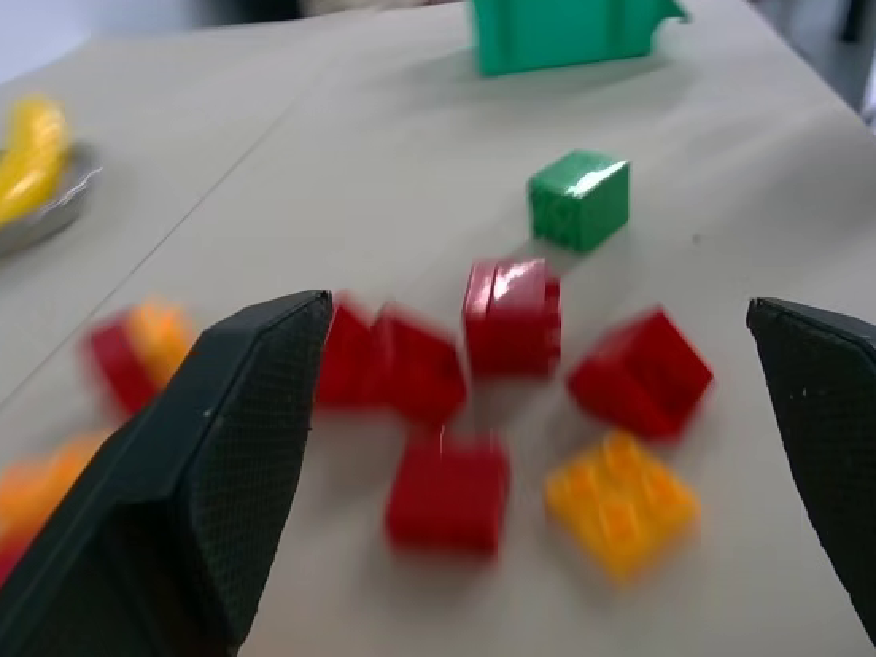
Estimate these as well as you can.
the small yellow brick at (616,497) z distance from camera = 0.171 meters.
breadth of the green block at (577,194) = 0.049 meters.
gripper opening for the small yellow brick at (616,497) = 0.034 meters.
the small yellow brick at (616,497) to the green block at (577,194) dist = 0.144 meters.
